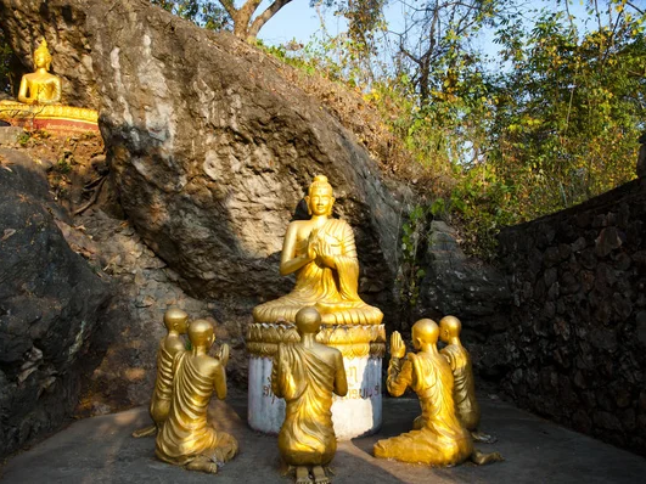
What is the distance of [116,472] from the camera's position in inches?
169

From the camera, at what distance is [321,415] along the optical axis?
432 cm

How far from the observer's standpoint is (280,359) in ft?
14.2

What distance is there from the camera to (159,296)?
24.5 ft

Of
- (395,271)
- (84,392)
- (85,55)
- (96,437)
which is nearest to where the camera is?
(96,437)

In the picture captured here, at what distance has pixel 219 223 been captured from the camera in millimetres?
7352

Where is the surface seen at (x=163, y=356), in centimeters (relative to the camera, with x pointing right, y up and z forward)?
(-136, -98, 497)

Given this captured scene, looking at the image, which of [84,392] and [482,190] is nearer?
[84,392]

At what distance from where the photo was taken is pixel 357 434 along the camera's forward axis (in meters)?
5.34

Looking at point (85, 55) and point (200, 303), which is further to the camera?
point (85, 55)

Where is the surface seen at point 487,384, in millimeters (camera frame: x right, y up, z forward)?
(2010, -1751, 7229)

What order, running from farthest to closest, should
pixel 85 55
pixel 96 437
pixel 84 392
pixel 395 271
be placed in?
1. pixel 85 55
2. pixel 395 271
3. pixel 84 392
4. pixel 96 437

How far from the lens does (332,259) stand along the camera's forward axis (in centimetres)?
580

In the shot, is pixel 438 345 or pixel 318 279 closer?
pixel 318 279

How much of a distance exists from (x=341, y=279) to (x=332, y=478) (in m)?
2.08

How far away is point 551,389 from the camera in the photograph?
604 centimetres

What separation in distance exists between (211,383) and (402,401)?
3.28 m

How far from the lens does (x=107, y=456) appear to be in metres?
4.67

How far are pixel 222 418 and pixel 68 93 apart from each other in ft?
24.8

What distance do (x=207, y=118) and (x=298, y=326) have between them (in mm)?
3782

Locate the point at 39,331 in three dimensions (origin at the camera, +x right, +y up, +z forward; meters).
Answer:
(-2.29, -0.72, 4.68)

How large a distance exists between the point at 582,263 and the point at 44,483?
493 centimetres

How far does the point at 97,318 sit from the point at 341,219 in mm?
2846
